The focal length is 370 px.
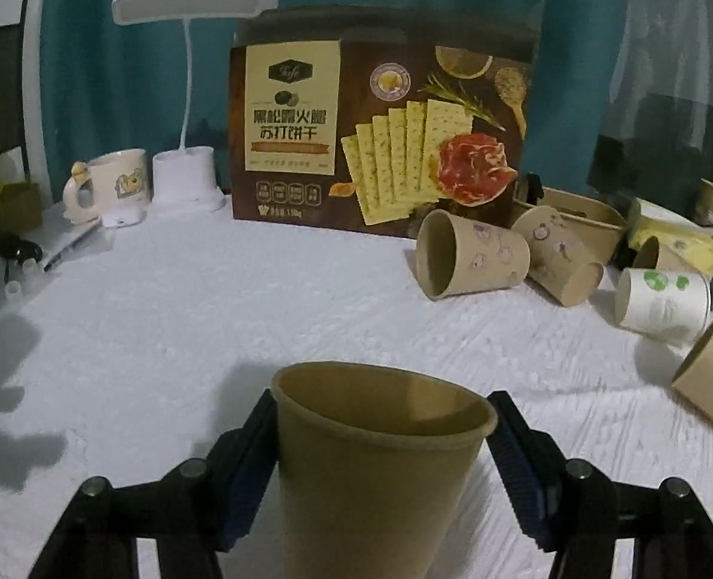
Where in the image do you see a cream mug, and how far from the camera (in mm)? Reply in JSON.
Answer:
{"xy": [112, 186], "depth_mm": 426}

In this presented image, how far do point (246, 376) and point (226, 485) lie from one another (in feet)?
0.524

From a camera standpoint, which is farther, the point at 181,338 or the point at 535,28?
the point at 535,28

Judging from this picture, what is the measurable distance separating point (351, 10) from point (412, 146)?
168 mm

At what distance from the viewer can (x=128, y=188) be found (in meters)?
0.441

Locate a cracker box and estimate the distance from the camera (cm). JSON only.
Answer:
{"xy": [384, 117], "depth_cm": 35.4}

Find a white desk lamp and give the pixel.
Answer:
(187, 96)

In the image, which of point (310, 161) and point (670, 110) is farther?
point (670, 110)

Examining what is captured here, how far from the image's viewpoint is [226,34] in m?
0.426

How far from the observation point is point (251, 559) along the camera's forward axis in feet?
0.418

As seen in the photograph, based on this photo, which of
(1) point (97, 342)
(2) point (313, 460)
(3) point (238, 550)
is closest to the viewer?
(2) point (313, 460)

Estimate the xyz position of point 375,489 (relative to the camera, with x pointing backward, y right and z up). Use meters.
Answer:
(-0.078, 0.004, -0.047)

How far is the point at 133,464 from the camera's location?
16.0cm

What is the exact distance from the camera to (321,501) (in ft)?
0.274

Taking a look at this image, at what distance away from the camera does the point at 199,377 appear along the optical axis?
0.730 ft

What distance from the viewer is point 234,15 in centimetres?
29.0

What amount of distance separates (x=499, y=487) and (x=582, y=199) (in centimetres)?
43.8

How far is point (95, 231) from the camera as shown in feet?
1.339

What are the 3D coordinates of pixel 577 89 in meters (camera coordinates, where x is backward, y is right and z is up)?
(-0.355, 0.276, 0.260)

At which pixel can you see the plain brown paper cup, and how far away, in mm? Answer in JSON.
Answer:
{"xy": [378, 487], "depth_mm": 77}

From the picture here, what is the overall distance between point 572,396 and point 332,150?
334mm
